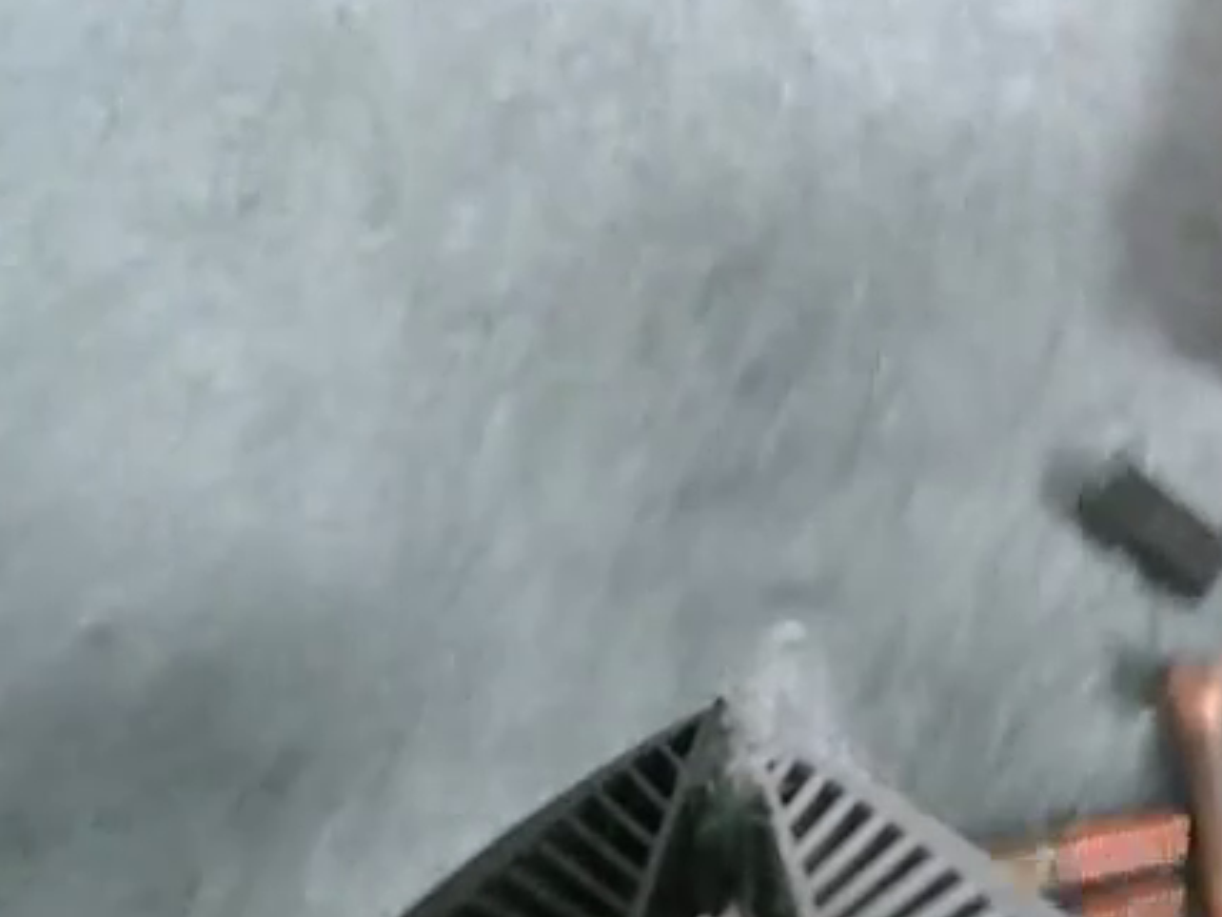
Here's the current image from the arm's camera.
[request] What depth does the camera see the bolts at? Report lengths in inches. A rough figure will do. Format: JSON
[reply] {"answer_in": 9}
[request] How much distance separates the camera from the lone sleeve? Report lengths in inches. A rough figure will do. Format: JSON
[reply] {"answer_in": 11}
